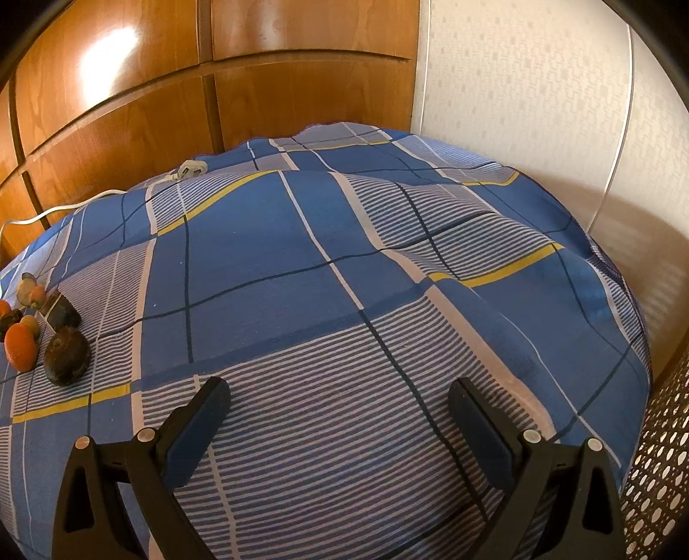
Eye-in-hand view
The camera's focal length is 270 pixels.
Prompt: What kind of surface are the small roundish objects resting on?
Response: They are resting on a blue cloth patterned with checks and stripes.

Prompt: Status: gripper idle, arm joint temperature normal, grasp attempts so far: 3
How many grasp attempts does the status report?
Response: 3 attempts

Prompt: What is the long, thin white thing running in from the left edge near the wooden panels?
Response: A white cable

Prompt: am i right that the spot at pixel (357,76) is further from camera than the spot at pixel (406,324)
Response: Yes.

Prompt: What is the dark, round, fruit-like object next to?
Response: It is next to a smooth orange oval object.

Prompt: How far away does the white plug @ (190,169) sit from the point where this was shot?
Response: Around 258 mm.

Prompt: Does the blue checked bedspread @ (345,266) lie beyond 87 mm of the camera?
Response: Yes.

